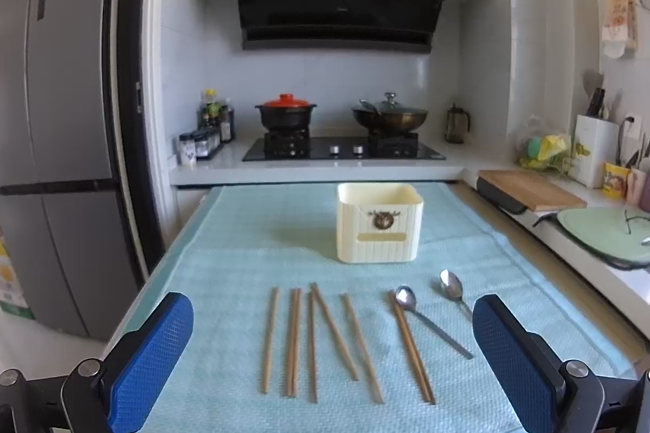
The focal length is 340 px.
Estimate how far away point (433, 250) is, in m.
0.701
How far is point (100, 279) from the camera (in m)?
1.106
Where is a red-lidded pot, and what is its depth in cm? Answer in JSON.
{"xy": [286, 112], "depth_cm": 123.9}
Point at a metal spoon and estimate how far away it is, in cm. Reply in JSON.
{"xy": [407, 301], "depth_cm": 51.8}
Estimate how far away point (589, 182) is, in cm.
92.9
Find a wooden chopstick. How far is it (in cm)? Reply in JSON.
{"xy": [338, 340], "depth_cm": 44.9}
